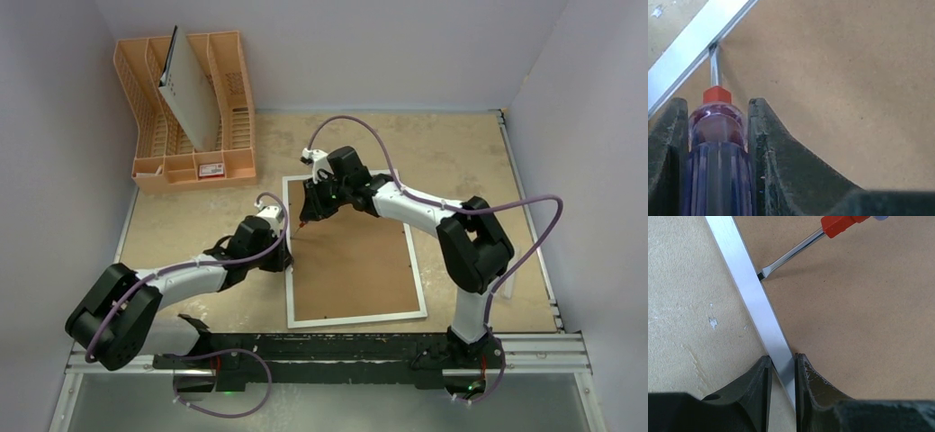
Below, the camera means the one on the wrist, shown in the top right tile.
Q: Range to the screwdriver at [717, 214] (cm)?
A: 10.6
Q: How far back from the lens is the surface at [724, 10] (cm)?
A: 22.7
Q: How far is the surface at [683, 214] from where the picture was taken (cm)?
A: 10.6
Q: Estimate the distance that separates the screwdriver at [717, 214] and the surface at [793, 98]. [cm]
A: 12.2
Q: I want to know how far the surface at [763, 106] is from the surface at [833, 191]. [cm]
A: 5.7
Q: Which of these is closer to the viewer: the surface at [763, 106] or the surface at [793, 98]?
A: surface at [763, 106]
